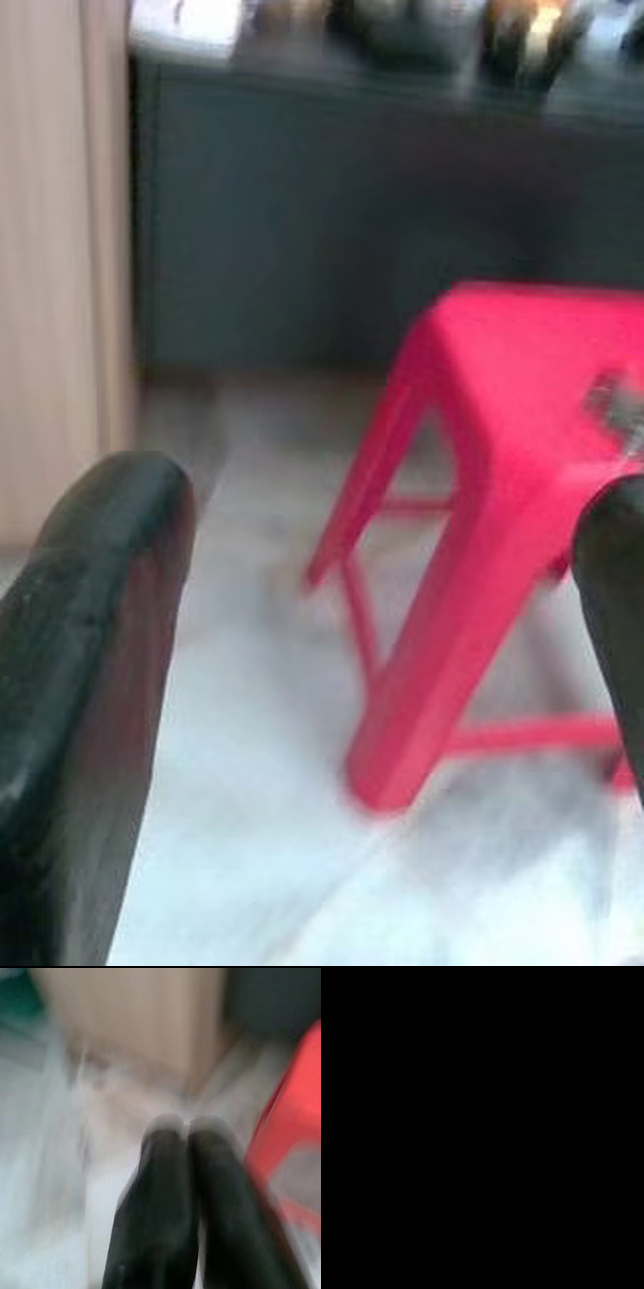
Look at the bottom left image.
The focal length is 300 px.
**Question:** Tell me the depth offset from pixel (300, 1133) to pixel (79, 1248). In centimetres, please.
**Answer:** 35.9 centimeters

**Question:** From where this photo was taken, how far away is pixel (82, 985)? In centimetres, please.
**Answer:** 87.4 centimeters

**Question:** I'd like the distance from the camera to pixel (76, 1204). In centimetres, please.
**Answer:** 88.5 centimeters

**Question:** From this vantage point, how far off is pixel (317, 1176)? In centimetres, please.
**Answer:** 86.3 centimeters

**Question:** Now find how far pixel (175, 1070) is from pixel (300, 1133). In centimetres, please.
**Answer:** 52.5 centimeters

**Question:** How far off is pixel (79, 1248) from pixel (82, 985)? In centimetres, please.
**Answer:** 75.5 centimeters

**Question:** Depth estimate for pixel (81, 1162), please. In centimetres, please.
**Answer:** 96.1 centimeters

